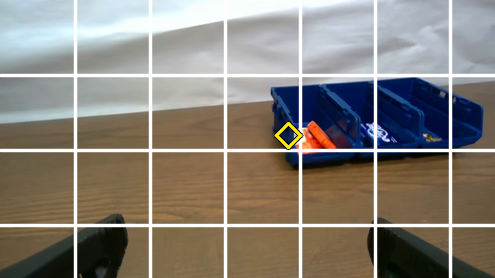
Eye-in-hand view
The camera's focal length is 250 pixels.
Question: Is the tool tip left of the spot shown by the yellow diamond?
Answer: yep

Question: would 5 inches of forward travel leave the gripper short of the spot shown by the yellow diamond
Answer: yep

